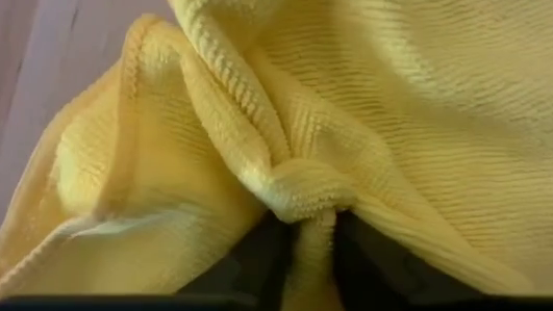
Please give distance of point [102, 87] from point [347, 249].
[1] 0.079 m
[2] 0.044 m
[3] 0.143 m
[1]
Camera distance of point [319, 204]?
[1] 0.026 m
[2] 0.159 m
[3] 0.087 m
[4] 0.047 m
[3]
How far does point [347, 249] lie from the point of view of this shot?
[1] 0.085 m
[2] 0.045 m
[1]
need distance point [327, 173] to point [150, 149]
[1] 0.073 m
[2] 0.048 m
[2]
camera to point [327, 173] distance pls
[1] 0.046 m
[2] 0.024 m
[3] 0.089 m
[3]
